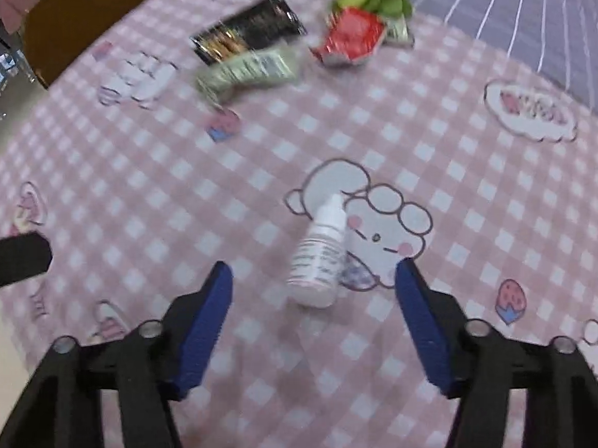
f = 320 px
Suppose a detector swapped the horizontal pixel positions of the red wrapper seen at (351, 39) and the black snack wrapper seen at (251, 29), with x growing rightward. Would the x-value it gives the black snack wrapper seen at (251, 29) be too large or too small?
too large

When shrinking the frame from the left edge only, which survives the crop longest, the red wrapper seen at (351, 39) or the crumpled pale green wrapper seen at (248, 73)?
the red wrapper

